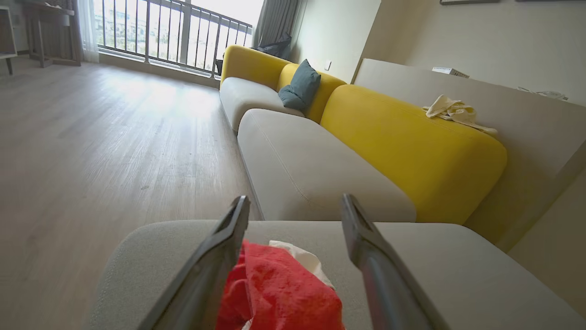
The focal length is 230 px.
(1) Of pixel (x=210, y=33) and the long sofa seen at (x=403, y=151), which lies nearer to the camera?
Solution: long sofa seen at (x=403, y=151)
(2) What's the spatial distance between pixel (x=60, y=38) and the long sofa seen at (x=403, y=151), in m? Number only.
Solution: 3.33
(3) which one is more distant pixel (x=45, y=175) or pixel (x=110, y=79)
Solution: pixel (x=110, y=79)
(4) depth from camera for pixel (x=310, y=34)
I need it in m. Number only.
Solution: 2.62
